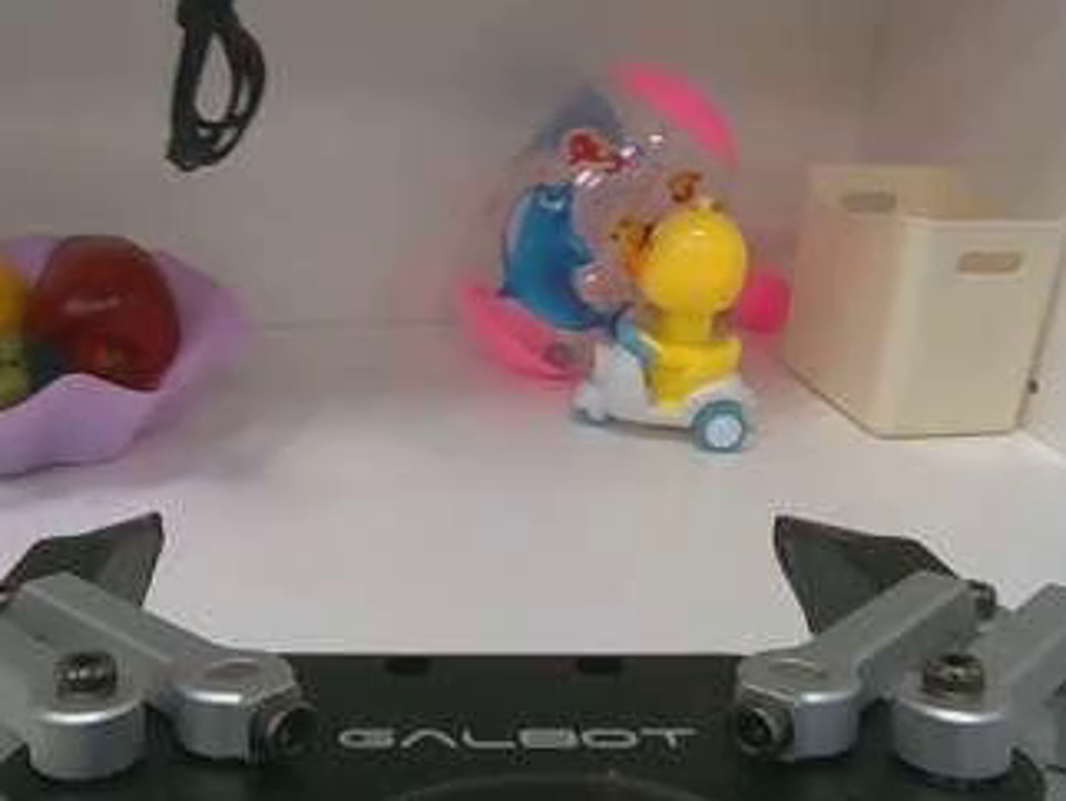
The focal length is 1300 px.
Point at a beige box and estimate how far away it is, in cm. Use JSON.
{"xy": [955, 302], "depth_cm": 65.4}
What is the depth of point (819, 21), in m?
0.804
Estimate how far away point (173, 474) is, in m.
0.584
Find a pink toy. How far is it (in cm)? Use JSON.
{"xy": [680, 107], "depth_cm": 68.4}
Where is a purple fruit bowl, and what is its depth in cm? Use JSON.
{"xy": [11, 335], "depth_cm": 56.0}
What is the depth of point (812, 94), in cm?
81.9
